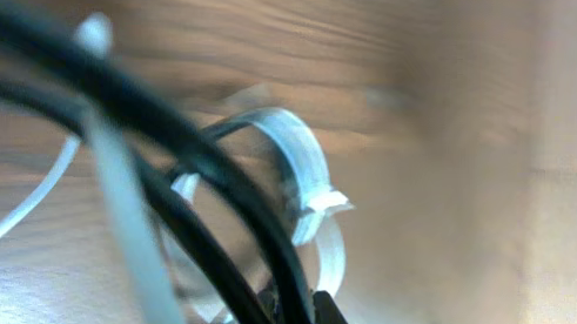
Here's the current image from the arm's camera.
What's the camera depth reading for the white coil at 292,177 in cm?
=> About 23.6 cm.
Where along the depth axis is point 67,14, counting from the camera in cm?
=> About 14.7 cm.
Guess how far point 323,303 is from the lens. Give it in cm.
=> About 8.3 cm.
What's the distance from my viewpoint to point 40,140 in cm?
=> About 14.2 cm.
